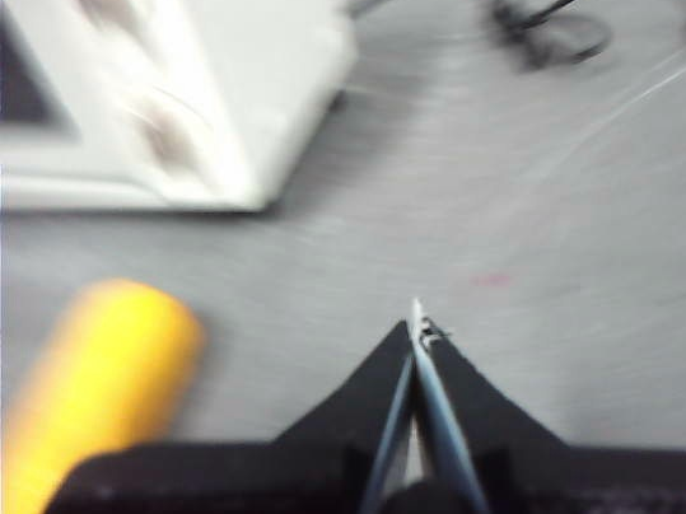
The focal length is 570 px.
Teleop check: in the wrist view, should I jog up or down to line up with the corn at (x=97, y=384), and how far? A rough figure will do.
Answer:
According to the wrist camera, the corn at (x=97, y=384) sits relative to the claw's center line at 8 centimeters down.
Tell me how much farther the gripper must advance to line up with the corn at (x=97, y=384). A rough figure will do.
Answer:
Along the gripper's pointing direction, the corn at (x=97, y=384) lies ahead of the fingertips by 8 centimeters.
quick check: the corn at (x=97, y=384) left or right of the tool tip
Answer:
With the gripper as reference, the corn at (x=97, y=384) sits to the left.
